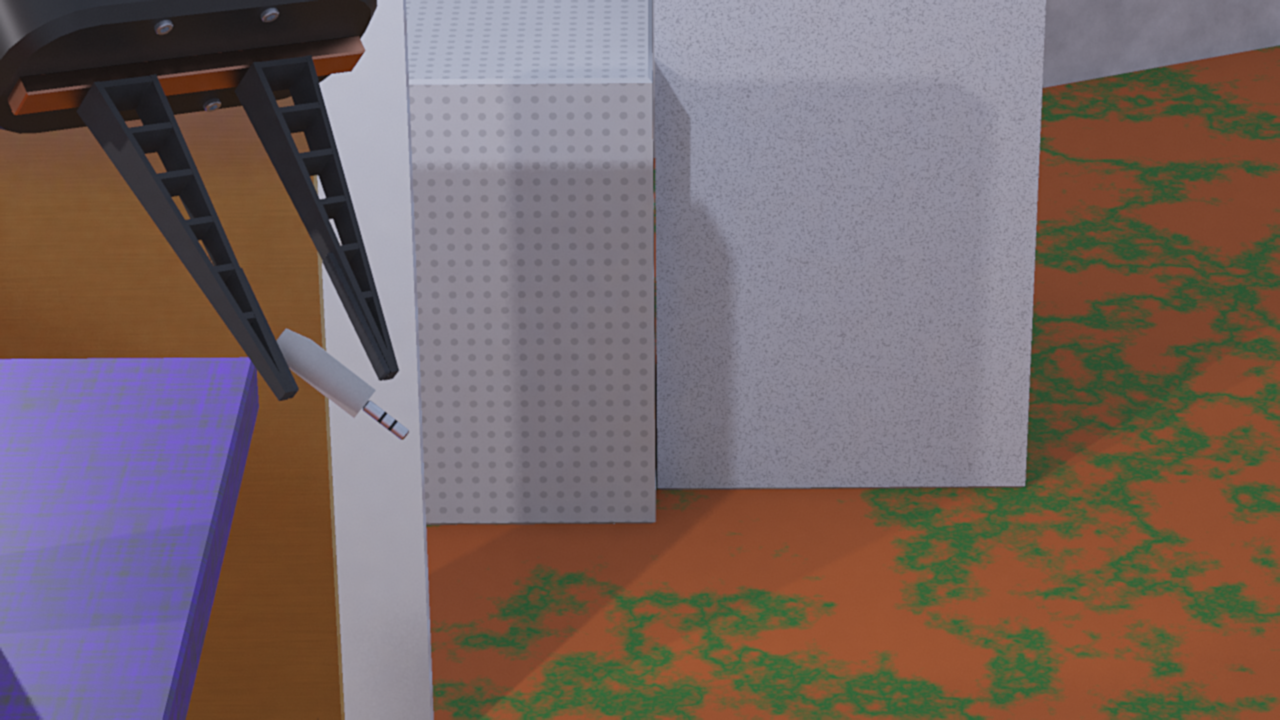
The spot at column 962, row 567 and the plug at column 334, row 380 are 2.57 m apart.
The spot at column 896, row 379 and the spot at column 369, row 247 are 0.81 m apart.
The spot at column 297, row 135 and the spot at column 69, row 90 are 0.96 m apart.
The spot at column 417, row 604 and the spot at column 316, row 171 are 2.11 m apart.
